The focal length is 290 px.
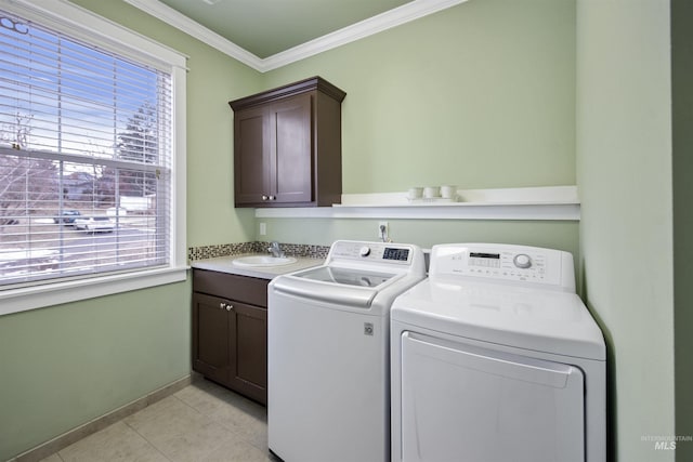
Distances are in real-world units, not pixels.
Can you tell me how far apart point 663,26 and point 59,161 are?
2425 millimetres

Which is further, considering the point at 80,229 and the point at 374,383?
the point at 80,229

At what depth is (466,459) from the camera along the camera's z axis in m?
0.98

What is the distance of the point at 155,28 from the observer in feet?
6.66

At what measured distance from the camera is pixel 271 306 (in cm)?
154

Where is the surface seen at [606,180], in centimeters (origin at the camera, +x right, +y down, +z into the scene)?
(78, -15, 88)

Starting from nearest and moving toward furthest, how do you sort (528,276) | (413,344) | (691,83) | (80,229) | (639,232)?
1. (691,83)
2. (639,232)
3. (413,344)
4. (528,276)
5. (80,229)

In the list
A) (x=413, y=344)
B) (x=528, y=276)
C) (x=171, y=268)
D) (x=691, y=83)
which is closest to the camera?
(x=691, y=83)

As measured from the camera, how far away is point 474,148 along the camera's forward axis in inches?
72.3

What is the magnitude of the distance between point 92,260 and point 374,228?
1830 millimetres

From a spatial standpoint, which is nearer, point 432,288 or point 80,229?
point 432,288

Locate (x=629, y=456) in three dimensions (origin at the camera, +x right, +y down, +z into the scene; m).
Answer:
(0.64, 0.51, 0.67)

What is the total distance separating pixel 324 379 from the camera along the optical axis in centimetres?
132

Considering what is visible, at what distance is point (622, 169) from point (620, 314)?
0.36 metres

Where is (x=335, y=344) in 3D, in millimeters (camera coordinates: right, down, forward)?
(-50, 502, 1291)

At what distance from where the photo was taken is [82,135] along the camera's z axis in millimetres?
1730

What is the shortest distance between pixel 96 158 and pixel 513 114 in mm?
2521

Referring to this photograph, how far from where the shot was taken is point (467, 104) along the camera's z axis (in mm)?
1854

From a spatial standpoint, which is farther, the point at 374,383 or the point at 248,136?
the point at 248,136

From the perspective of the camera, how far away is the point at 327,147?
87.4 inches

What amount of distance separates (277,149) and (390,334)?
5.55ft

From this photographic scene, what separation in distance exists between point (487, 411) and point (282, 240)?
2.11 m

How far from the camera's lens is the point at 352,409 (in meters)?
1.25
